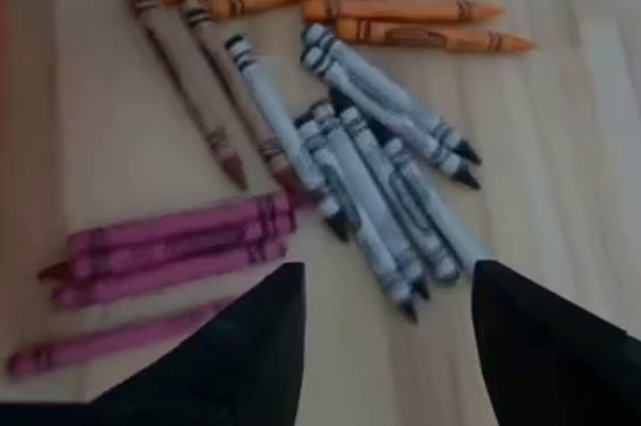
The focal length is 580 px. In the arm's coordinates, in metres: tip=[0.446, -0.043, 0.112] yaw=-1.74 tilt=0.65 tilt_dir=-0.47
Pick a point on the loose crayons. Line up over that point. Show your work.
Loose crayons: pixel (329, 132)
Spot straight below the gripper: (299, 311)
Offset right in the image ≈ 0.009 m
Offset up in the image ≈ 0.070 m
Image right, in the arm's axes = (cos(yaw), sin(yaw)) = (cos(-1.74), sin(-1.74)) = (-0.168, -0.986)
Image up, in the arm's axes = (-sin(yaw), cos(yaw)) = (0.986, -0.168)
Move = offset right × image right + offset up × image up = 0.009 × (-0.168, -0.986) + 0.070 × (0.986, -0.168) = (0.068, -0.021) m
New position = tip + move = (0.446, -0.043) + (0.068, -0.021) = (0.514, -0.064) m
Length of the move = √(0.068² + (-0.021)²) = 0.071 m
Already lined up (within 0.02 m)? 0.071 ≥ 0.02, so no
